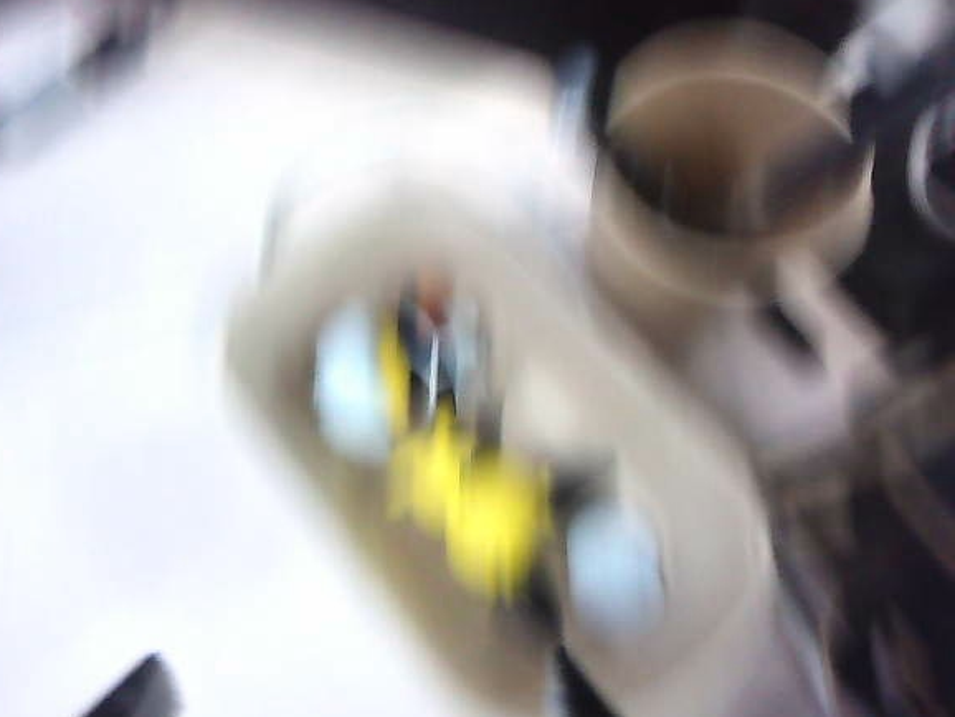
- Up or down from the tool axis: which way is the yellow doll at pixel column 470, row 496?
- Down
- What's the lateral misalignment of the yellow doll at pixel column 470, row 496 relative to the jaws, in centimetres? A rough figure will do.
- Right 2 centimetres
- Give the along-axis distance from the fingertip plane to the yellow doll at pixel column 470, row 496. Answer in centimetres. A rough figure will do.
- Roughly 12 centimetres
